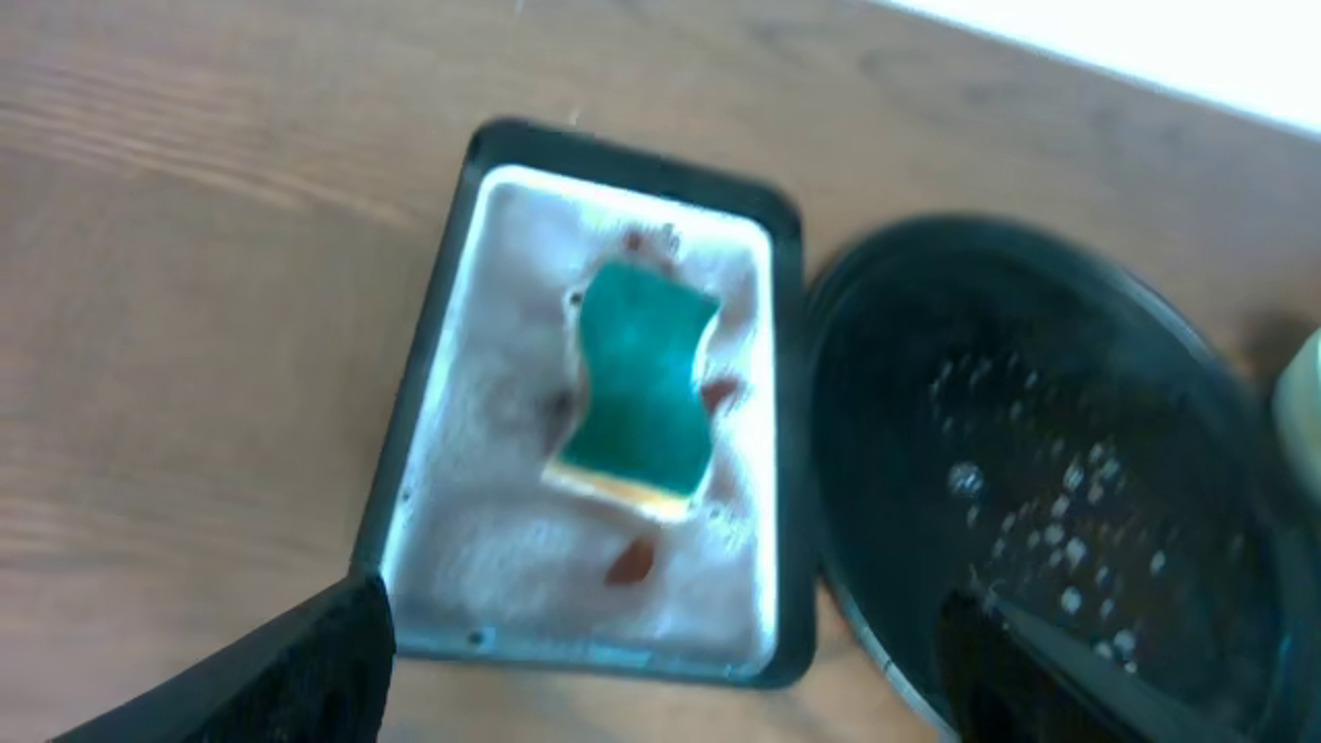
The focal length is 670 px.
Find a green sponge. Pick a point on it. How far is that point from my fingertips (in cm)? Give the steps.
Where the fingertips would meet: pixel (658, 610), depth ≈ 9.5 cm
Green sponge: pixel (634, 455), depth ≈ 30.2 cm
Ahead = object depth − fingertip depth = 30.2 − 9.5 = 20.7 cm
Right of the fingertips ≈ -1.3 cm
Down from the fingertips ≈ 0.3 cm
Total distance = √(ahead² + right² + down²) = √(20.7² + (-1.3)² + 0.3²) = 20.7 cm
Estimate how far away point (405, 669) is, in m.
0.268
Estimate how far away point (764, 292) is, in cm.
39.3
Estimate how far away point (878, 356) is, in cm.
40.6
